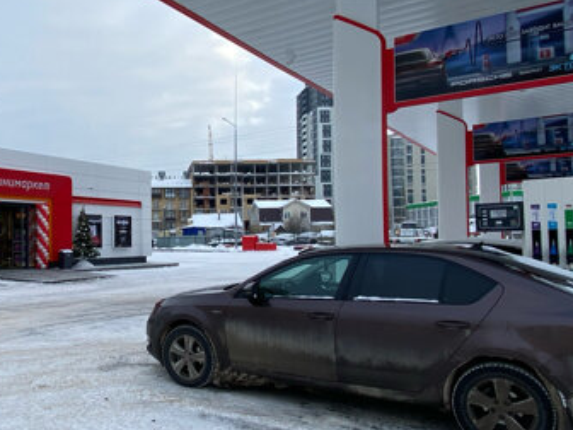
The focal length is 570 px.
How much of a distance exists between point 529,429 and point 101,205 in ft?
83.4

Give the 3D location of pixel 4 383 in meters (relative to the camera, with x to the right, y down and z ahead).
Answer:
(-2.89, 1.73, 5.43)

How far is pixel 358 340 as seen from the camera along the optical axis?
462 centimetres

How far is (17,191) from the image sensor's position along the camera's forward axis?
72.1 feet

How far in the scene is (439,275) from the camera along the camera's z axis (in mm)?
4623

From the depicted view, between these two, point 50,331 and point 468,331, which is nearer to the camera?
point 468,331

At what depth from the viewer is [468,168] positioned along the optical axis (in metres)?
17.5

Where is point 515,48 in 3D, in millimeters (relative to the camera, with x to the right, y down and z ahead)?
(3390, -2539, 9721)

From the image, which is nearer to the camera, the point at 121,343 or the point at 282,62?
the point at 121,343

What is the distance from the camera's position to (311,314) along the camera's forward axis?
15.9 ft

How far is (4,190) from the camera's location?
21.4 m

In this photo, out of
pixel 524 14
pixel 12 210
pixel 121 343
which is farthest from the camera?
pixel 12 210

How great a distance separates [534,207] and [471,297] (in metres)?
7.15

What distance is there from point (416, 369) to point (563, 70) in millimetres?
6666

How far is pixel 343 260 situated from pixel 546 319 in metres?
1.53

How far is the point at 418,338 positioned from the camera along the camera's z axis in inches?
174

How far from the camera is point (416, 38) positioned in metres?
10.2

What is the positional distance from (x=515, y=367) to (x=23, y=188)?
2193cm

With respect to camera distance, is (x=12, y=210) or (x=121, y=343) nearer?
(x=121, y=343)

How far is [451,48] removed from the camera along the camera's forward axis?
9.98 meters

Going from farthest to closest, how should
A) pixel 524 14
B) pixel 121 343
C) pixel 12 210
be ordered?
pixel 12 210 → pixel 524 14 → pixel 121 343

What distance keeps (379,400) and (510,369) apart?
1.17 m

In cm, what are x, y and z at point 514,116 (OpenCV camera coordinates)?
(684, -303, 1970)
